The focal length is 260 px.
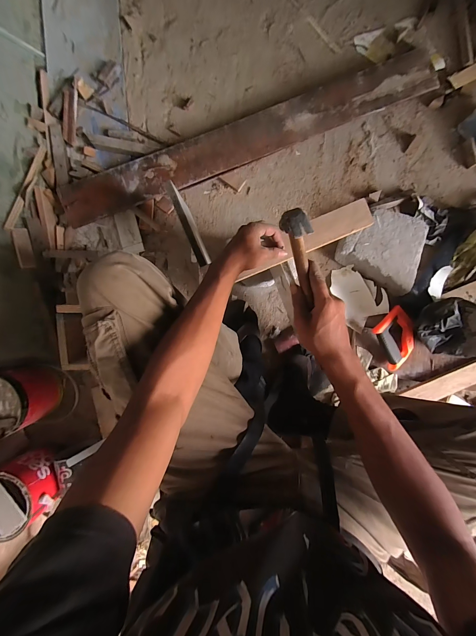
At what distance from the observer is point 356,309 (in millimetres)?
725

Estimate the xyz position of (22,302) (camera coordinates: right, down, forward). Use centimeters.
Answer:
(-56.4, -4.0, 69.2)

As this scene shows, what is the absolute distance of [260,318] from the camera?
74.3 cm

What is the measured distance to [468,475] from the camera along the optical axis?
0.400 m

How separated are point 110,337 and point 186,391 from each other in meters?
0.124

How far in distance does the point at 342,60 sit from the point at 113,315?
0.944m

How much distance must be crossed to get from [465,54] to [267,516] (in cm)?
122.5

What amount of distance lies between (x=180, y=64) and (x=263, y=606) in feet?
3.722

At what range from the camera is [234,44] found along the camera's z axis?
2.518 feet

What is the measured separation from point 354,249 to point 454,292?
0.287m

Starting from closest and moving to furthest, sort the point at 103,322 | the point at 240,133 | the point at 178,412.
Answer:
the point at 178,412
the point at 103,322
the point at 240,133

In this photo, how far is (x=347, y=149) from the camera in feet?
2.476

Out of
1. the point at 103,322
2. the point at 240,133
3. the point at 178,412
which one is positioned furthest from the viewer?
the point at 240,133

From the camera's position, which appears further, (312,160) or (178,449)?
(312,160)

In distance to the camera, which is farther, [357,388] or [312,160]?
[312,160]

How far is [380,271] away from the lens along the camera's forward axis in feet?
2.218

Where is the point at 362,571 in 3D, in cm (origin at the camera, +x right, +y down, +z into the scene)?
(13.7, 27.8, 29.1)

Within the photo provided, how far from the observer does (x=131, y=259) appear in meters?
0.363

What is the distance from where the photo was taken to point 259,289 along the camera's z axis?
2.464ft

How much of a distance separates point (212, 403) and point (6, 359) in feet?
2.026

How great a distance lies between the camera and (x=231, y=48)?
0.767 m

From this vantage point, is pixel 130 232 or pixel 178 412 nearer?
pixel 178 412

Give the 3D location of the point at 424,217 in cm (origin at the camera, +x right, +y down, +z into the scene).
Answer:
(50.4, -27.0, 71.6)
